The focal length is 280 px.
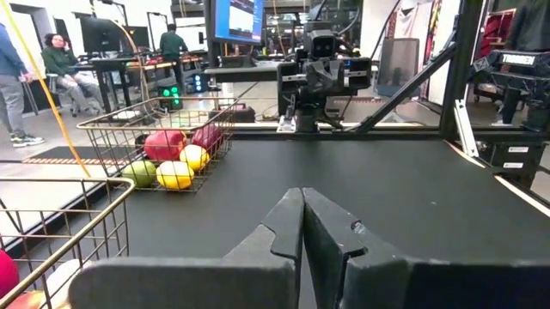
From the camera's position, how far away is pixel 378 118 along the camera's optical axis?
70.3 cm

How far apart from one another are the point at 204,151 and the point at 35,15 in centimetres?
487.9

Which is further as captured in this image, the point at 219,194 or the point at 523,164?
the point at 523,164

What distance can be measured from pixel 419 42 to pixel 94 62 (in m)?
3.862

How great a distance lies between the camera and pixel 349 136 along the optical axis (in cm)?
71.6

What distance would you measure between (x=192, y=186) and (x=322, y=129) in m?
0.396

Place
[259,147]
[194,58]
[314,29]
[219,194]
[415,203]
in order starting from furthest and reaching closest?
[194,58], [259,147], [314,29], [219,194], [415,203]

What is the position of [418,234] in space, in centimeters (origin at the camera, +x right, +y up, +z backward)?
(17.9, -9.9, -35.2)

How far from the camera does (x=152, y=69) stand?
3601 millimetres

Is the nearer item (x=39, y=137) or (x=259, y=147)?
(x=259, y=147)

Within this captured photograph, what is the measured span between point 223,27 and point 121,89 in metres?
3.275

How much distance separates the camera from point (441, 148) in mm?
613

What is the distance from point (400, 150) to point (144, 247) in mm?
527

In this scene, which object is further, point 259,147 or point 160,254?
point 259,147

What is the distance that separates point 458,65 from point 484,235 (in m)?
0.474

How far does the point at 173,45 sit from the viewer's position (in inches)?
149.89

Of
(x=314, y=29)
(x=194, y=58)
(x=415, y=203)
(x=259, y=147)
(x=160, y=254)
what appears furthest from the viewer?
(x=194, y=58)

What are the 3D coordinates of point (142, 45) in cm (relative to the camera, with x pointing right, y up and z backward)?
(-183.8, 152.0, -376.1)

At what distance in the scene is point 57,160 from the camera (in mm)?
2803

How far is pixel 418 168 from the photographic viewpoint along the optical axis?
52.7 cm

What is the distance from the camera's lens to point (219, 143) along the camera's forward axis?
663 mm

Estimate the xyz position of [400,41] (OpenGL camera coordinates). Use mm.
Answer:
(1466, 1384, -3298)

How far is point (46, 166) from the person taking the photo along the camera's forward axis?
266.0 cm
